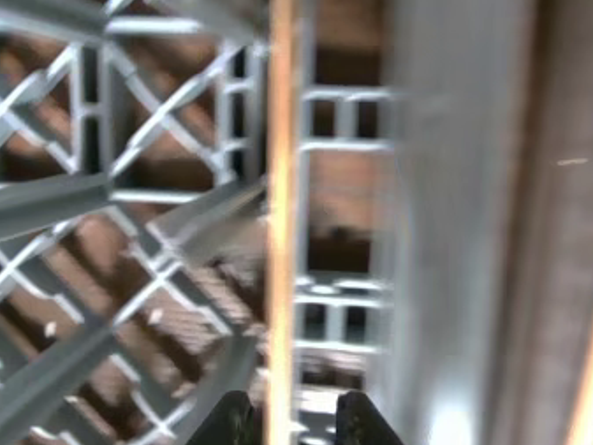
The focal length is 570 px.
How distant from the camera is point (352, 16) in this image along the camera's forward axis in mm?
176

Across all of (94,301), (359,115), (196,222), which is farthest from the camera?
(94,301)

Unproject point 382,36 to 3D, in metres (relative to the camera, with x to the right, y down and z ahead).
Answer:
(0.026, -0.057, 0.176)

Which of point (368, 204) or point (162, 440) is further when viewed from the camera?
point (162, 440)

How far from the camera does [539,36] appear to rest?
18.0 cm

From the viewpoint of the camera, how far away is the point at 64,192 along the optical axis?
6.48 inches

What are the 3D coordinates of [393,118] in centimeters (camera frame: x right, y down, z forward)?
(3.0, -3.2, 17.8)

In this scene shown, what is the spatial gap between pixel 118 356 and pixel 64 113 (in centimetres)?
8.5

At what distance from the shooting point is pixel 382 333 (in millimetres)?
187

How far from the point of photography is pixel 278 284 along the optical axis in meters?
0.183

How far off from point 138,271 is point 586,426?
16.6 cm

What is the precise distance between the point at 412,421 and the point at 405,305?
0.042 m

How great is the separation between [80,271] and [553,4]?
0.596 feet

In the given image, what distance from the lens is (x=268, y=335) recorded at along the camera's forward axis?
0.198 m

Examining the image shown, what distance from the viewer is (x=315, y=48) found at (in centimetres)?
17.8

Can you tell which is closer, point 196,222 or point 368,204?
point 196,222

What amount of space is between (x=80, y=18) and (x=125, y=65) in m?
0.020

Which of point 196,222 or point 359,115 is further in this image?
point 359,115

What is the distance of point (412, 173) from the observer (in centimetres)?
18.1

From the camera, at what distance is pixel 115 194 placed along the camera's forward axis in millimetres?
189

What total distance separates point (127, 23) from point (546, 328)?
0.560ft

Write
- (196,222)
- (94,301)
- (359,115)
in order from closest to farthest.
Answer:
1. (196,222)
2. (359,115)
3. (94,301)

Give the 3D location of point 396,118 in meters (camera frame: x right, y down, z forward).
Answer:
(0.031, -0.032, 0.177)
